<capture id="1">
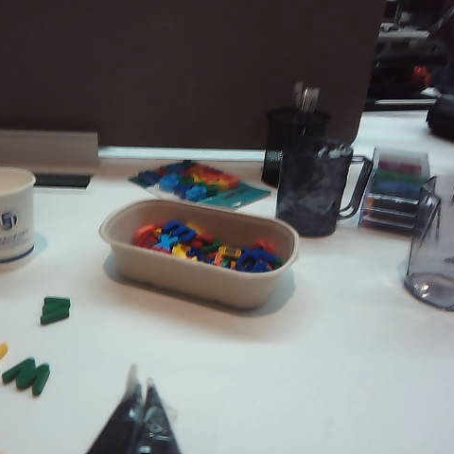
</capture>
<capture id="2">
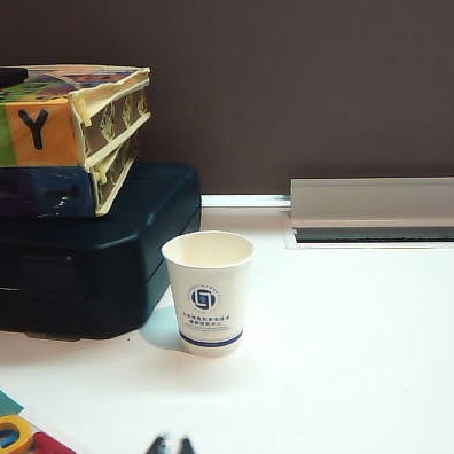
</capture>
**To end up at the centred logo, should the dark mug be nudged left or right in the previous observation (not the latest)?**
left

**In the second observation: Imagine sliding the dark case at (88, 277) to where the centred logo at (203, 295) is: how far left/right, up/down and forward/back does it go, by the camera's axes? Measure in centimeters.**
right: 9.4, down: 1.1 and back: 3.1

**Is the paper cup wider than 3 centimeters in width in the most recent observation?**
yes

